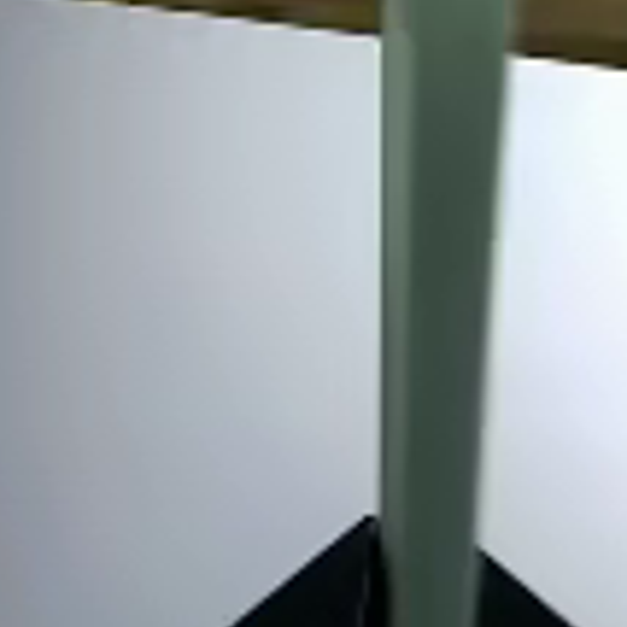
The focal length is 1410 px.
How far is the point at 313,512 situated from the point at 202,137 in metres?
0.101

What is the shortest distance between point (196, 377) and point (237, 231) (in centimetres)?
4.3

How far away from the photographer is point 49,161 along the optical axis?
0.389m

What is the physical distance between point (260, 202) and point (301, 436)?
61 millimetres

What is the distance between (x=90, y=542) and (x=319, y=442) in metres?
0.086

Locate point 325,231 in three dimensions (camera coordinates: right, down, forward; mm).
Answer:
(3, -20, 348)

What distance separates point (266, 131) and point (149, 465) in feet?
0.336

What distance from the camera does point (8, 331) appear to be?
0.408 m

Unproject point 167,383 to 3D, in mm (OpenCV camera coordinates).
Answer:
(-40, 19, 382)

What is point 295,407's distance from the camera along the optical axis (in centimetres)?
36.3

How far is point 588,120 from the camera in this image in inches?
12.41

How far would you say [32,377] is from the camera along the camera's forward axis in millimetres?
407

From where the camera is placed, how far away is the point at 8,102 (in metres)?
0.393

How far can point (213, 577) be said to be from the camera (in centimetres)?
38.9

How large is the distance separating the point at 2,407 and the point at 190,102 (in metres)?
0.114

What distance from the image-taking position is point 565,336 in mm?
331

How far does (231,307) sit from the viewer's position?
36.7cm

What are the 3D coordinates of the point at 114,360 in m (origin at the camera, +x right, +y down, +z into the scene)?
(-0.055, 0.013, 0.390)
